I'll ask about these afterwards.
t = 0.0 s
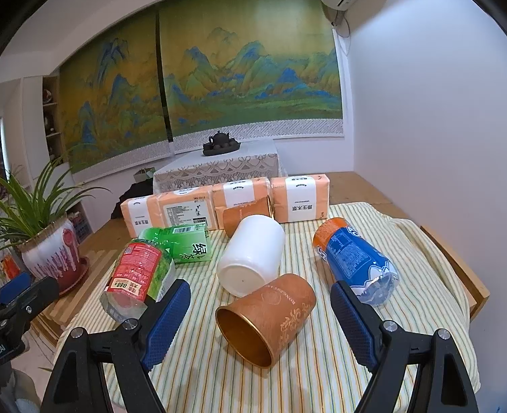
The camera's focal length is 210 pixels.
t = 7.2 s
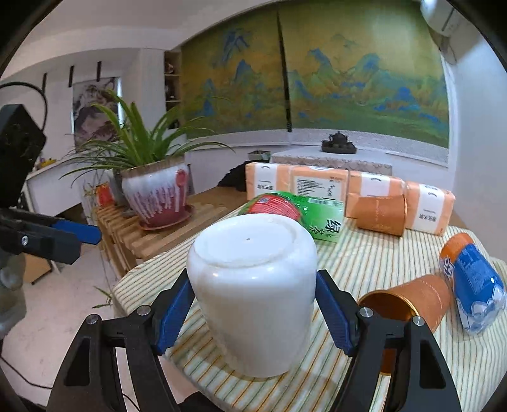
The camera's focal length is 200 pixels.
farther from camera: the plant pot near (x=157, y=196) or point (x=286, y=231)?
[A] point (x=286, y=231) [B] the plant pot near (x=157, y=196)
[B] the plant pot near (x=157, y=196)

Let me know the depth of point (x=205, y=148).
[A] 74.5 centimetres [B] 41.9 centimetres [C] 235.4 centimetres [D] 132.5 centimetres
[C] 235.4 centimetres

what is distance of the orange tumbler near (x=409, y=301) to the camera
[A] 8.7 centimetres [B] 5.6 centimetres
[A] 8.7 centimetres

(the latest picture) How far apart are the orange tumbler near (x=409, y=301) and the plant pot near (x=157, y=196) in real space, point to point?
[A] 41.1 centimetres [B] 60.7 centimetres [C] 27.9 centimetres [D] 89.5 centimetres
[A] 41.1 centimetres

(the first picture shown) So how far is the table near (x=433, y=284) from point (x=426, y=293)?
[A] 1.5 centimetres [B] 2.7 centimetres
[B] 2.7 centimetres

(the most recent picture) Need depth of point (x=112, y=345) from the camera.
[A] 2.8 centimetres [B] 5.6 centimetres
[B] 5.6 centimetres

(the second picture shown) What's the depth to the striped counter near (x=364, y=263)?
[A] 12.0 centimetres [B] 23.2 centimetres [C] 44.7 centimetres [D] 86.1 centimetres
[B] 23.2 centimetres

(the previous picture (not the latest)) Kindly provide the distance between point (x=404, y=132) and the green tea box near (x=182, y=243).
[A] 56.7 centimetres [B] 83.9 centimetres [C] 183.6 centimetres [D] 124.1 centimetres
[D] 124.1 centimetres

